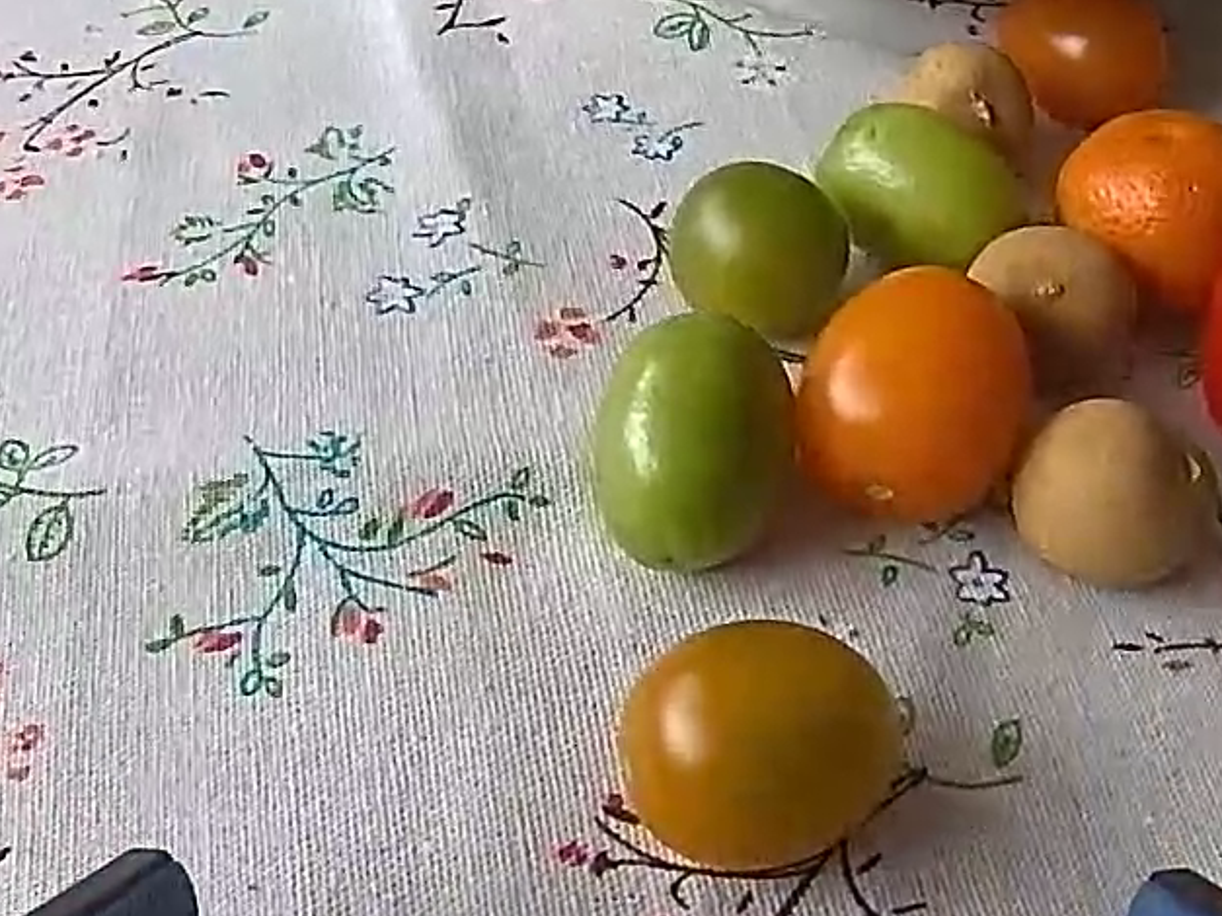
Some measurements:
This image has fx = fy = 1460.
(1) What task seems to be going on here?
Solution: The gripper seems to be picking up or sorting the fruits and vegetables.
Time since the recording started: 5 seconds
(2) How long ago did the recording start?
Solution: The recording started 5 seconds ago.
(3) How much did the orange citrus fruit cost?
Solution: Can't tell from the photo.
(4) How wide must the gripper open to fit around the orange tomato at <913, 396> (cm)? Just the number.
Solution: 3.1
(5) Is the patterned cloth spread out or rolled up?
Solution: Spread out.
